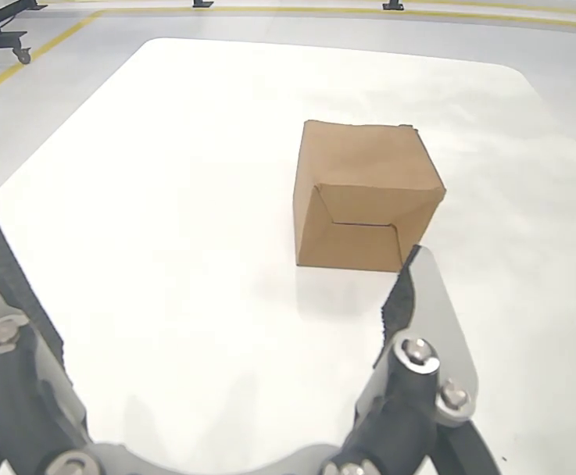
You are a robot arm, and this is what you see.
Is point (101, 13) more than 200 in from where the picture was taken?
No.
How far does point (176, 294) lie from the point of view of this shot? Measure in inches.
Looks like 10.4 in.
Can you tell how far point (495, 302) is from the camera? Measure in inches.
Estimated at 11.5 in.
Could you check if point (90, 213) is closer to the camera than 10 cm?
No.
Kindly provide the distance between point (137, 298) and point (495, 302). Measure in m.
I get 0.256 m.
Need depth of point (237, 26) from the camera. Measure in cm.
Depth: 247.9 cm.
